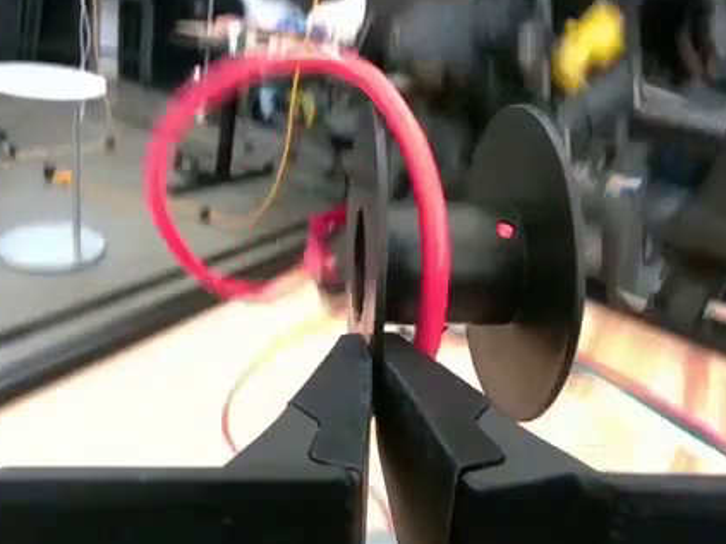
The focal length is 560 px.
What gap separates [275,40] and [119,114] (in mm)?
2299

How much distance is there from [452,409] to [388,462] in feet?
0.070

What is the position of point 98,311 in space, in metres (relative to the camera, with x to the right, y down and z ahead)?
(-0.910, 0.136, 1.828)

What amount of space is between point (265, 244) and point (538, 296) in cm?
253.4

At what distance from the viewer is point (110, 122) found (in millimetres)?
3860

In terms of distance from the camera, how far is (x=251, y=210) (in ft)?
9.653

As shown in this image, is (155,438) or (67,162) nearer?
(155,438)

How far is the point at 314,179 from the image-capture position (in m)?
3.616

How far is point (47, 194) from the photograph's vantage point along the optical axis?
2.562 m

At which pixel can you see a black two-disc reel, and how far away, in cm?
(510, 259), 12.2 cm

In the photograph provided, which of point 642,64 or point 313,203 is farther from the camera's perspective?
point 313,203

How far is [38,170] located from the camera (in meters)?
2.796

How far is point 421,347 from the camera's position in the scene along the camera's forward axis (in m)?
0.107

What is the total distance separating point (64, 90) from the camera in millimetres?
1751

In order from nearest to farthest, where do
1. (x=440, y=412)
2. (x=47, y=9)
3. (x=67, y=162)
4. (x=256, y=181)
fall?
1. (x=440, y=412)
2. (x=67, y=162)
3. (x=256, y=181)
4. (x=47, y=9)

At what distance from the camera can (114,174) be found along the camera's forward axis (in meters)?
2.989

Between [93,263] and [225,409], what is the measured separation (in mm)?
1949

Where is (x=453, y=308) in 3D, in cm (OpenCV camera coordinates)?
(1.9, 0.8, 12.4)
